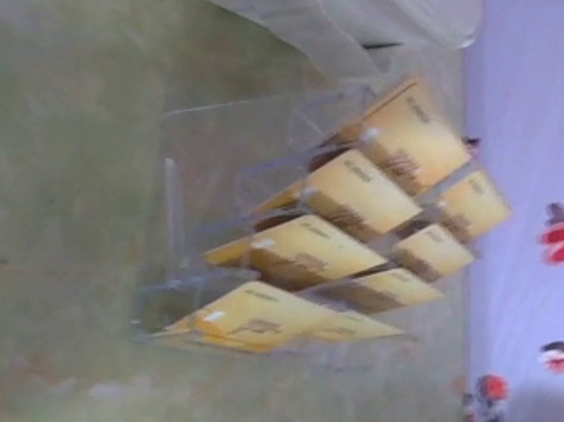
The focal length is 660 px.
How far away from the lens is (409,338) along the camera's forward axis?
58.3 centimetres

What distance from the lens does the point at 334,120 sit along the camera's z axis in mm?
261

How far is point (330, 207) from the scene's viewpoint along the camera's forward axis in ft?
0.930

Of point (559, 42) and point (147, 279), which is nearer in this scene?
point (147, 279)

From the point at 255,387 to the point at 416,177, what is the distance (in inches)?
5.63

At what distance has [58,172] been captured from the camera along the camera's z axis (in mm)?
245

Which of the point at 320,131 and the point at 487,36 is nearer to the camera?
the point at 320,131

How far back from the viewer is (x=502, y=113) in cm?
82.2

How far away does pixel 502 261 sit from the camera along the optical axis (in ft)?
2.638

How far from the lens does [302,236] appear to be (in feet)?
0.906

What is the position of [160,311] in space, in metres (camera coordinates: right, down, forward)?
(-0.054, 0.045, 0.293)

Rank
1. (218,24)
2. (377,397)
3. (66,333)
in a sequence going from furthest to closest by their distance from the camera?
(377,397)
(218,24)
(66,333)

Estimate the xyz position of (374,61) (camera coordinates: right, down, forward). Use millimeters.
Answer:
(54, -87, 387)

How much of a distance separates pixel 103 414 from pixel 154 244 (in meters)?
0.075

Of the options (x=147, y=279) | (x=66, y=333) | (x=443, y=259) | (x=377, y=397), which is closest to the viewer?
(x=66, y=333)

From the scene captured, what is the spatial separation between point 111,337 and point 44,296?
0.129 ft

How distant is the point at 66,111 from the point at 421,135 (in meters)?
0.148

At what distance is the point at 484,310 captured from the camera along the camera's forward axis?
809 mm

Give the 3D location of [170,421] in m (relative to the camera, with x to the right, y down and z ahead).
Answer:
(-0.050, 0.095, 0.296)

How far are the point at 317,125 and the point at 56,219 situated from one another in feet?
0.349

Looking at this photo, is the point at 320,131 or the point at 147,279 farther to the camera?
the point at 147,279

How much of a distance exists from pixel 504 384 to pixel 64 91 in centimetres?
68.9

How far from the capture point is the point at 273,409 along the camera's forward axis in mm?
376
